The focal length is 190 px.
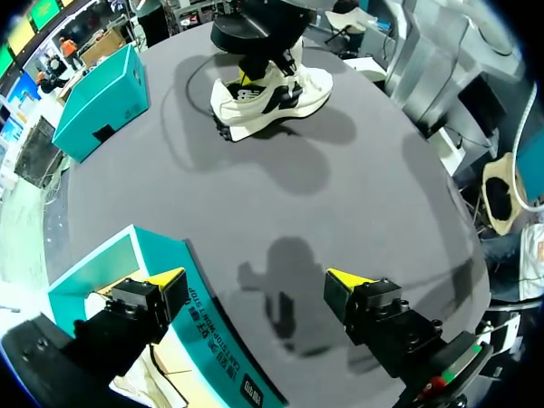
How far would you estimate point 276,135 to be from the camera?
0.365 metres

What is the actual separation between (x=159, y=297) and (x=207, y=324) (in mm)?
181

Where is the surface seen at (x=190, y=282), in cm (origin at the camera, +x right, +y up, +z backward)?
(-11.4, -11.1, -23.8)

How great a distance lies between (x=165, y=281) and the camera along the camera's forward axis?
0.267 ft

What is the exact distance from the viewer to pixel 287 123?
0.375m

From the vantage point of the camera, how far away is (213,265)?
11.42 inches

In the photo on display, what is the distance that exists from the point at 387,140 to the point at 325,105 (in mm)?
166

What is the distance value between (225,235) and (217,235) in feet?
0.046

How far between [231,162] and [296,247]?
19.1 centimetres

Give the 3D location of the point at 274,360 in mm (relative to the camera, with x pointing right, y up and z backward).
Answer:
(7, -258, -239)

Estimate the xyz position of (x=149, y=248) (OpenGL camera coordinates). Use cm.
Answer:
(-13.8, -5.1, -18.1)

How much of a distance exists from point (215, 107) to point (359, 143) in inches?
11.51

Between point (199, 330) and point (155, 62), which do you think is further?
point (155, 62)

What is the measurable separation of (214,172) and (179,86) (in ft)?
1.090

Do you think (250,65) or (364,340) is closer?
(364,340)

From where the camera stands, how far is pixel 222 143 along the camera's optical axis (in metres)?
0.360

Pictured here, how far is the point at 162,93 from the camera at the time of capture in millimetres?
424

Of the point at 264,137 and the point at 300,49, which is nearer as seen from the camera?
the point at 300,49

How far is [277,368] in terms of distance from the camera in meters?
0.234

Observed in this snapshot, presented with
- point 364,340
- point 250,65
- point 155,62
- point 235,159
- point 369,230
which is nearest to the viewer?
point 364,340

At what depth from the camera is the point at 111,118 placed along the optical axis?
0.342 m

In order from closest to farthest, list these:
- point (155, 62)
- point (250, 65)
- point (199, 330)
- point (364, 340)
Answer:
1. point (364, 340)
2. point (199, 330)
3. point (250, 65)
4. point (155, 62)

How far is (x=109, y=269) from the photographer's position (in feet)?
0.674
